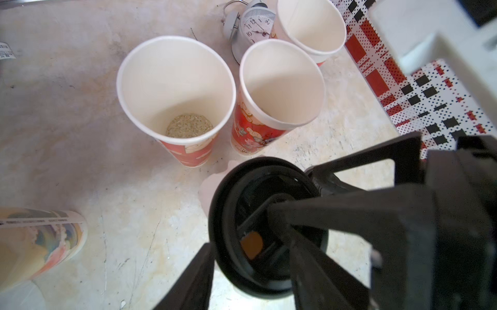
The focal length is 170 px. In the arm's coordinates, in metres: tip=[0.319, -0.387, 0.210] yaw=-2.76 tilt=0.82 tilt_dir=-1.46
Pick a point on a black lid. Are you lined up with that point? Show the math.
Black lid: at (231, 214)
Going straight down, the gripper lands at: (248, 249)
Offset right in the picture: about -0.011 m
Offset up in the picture: about 0.018 m
Picture right, in the arm's axes = (cos(yaw), sin(yaw)) = (cos(-2.76), sin(-2.76)) = (-0.928, -0.372)
Picture up, in the arm's axes = (-sin(yaw), cos(yaw)) = (0.372, -0.928)
Move = offset right * picture right + offset up * picture up = -0.011 * (-0.928, -0.372) + 0.018 * (0.372, -0.928) = (0.017, -0.013) m
New position = tip + move = (0.319, -0.387) + (0.017, -0.013) = (0.336, -0.400) m
Length of the move = sqrt(0.017^2 + (-0.013)^2) = 0.021 m
Lined up (within 0.02 m)? 0.021 >= 0.02, so no
